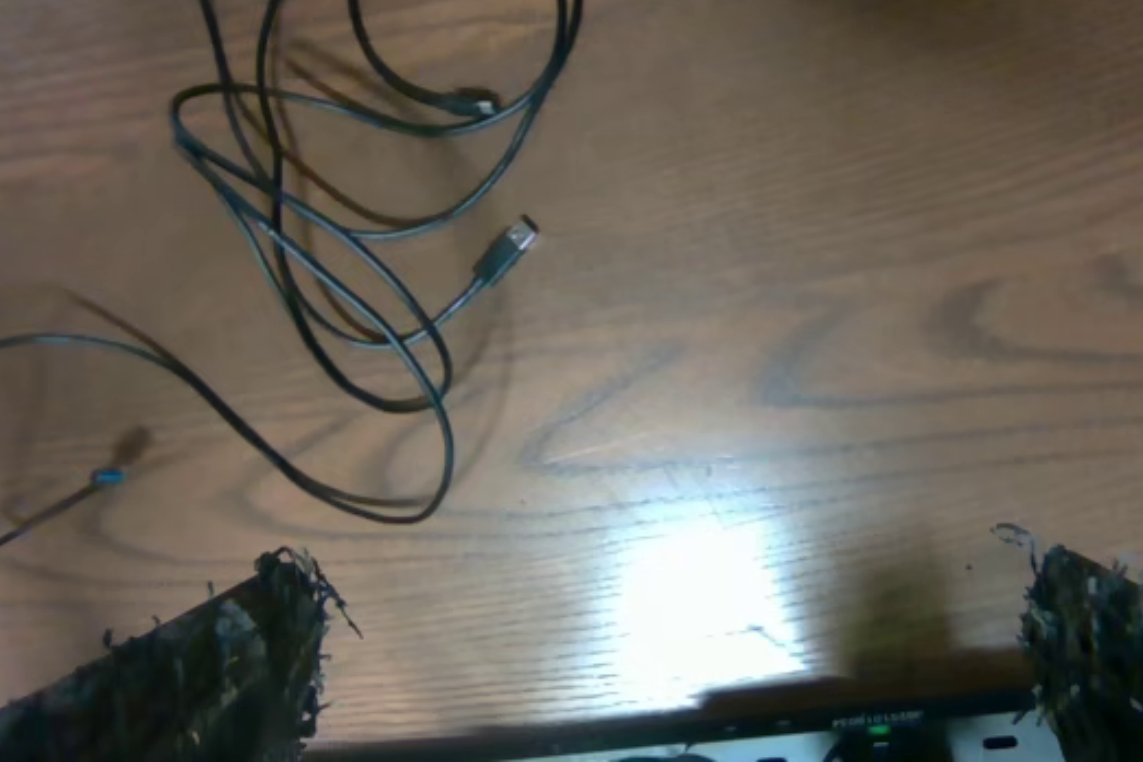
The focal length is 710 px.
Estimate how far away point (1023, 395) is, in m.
0.349
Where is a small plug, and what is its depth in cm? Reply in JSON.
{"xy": [515, 239], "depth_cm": 38.3}
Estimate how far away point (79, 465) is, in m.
0.452
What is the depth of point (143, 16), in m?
0.418
